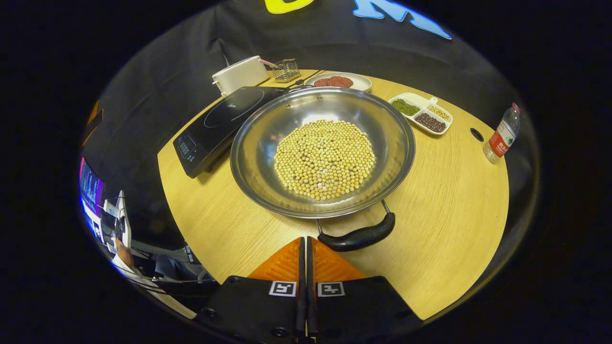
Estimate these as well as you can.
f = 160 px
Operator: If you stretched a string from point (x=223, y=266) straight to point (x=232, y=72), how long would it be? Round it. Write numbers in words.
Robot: Sixty-eight centimetres.
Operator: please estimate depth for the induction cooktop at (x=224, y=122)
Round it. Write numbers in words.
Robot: Thirty-one centimetres.
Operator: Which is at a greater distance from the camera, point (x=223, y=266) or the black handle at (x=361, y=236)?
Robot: Point (x=223, y=266).
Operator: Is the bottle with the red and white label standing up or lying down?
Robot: Standing up
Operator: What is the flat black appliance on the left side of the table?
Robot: An induction cooktop
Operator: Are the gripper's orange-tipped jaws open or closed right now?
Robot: Closed
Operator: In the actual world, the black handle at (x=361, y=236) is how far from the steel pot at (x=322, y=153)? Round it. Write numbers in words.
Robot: Sixteen centimetres.
